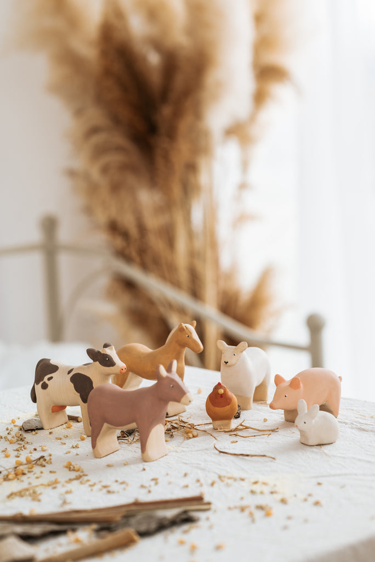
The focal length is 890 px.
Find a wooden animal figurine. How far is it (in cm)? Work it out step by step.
Pixel: (135, 413)
Edge pixels: (91, 438), (185, 386)
Apparent span = sqrt((185 - 91)^2 + (438 - 386)^2) = 107 px
Real span ≈ 10.8 cm
Depth = focal length * real span / apparent span = 890 * 10.8 / 107 = 89.8 cm
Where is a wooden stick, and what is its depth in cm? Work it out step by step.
Pixel: (242, 453)
Edge pixels: (214, 448), (276, 459)
Apparent span = sqrt((276 - 214)^2 + (459 - 448)^2) = 63 px
Real span ≈ 6.3 cm
Depth = focal length * real span / apparent span = 890 * 6.3 / 63 = 89.0 cm
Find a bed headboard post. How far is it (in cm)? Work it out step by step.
Pixel: (51, 276)
Edge pixels: (48, 215), (54, 341)
Apparent span = sqrt((54 - 48)^2 + (341 - 215)^2) = 126 px
Real span ≈ 33.5 cm
Depth = focal length * real span / apparent span = 890 * 33.5 / 126 = 236.6 cm
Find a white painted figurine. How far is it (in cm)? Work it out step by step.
Pixel: (72, 385)
Edge pixels: (37, 408), (117, 354)
Apparent span = sqrt((117 - 37)^2 + (408 - 354)^2) = 97 px
Real span ≈ 10.5 cm
Depth = focal length * real span / apparent span = 890 * 10.5 / 97 = 96.3 cm
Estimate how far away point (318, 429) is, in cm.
91.3
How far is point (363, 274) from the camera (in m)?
1.990
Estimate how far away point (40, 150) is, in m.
2.586
